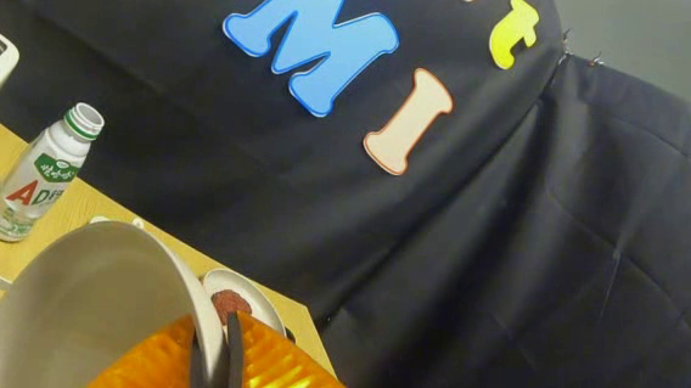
plate pixel = (80,315)
the surface at (139,173) z distance from camera (cm) = 70.4
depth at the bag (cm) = No bag in view
farther from viewpoint the surface at (432,21) vs the surface at (37,324) = surface at (432,21)
small drink bottle visible = Yes
